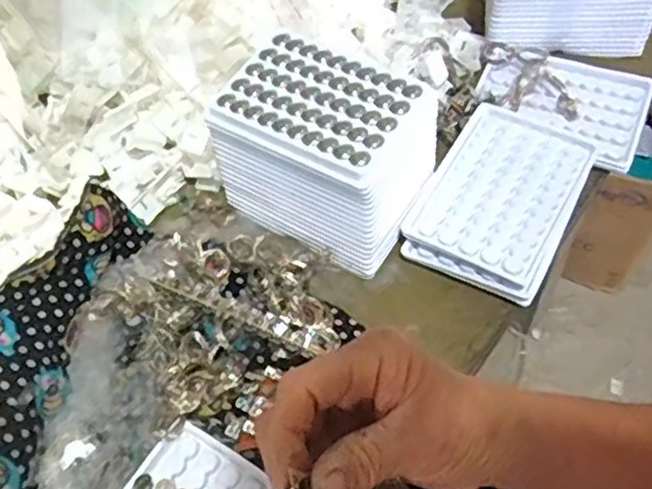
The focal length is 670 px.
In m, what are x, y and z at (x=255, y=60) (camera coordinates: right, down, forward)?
(-0.048, -0.126, 0.459)

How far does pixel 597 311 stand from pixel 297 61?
889 mm

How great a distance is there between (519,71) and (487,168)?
10.7 centimetres

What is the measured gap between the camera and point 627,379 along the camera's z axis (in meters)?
1.099

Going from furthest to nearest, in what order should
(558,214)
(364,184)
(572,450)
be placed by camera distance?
(558,214)
(364,184)
(572,450)

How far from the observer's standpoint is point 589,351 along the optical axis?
112.4 centimetres

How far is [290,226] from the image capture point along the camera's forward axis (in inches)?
19.04

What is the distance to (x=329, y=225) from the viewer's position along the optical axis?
0.455 meters

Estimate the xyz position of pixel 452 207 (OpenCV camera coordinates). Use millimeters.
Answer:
(90, -26, 478)

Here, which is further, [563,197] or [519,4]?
[519,4]

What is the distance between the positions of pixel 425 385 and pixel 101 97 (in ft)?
1.283

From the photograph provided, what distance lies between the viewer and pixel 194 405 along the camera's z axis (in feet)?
1.344

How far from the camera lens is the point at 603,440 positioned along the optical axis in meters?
0.310

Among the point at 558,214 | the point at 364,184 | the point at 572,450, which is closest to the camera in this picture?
the point at 572,450

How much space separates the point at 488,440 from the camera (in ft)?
0.949

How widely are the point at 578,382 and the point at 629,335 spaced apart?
0.403 ft

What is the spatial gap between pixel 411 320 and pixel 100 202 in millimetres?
223

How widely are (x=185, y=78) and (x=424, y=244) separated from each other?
232mm

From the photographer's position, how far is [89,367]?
0.446 meters

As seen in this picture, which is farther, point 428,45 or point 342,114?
point 428,45

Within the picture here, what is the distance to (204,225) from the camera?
0.511 m

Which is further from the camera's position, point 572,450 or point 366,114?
point 366,114

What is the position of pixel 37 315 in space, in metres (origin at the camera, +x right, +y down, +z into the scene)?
(-0.186, 0.046, 0.431)
